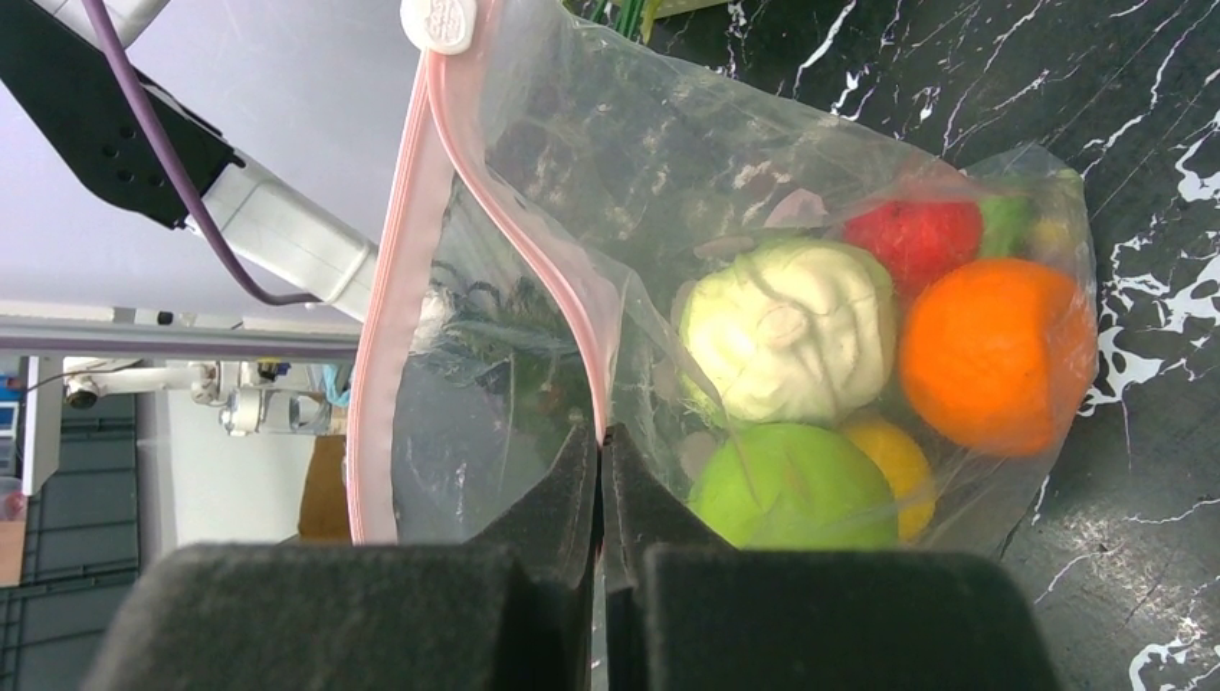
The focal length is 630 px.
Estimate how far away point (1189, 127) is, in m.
0.274
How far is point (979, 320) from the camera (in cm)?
25.0
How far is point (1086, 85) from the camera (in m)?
0.302
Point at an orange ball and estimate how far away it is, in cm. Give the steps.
Pixel: (997, 349)
Endpoints: (969, 447), (1026, 261)
Size in pixels = sqrt((1026 - 969)^2 + (447 - 261)^2) = 195 px
Real size: about 8.1 cm
Distance from the camera = focal length * real size / size in pixels = 630 * 8.1 / 195 = 26.2 cm
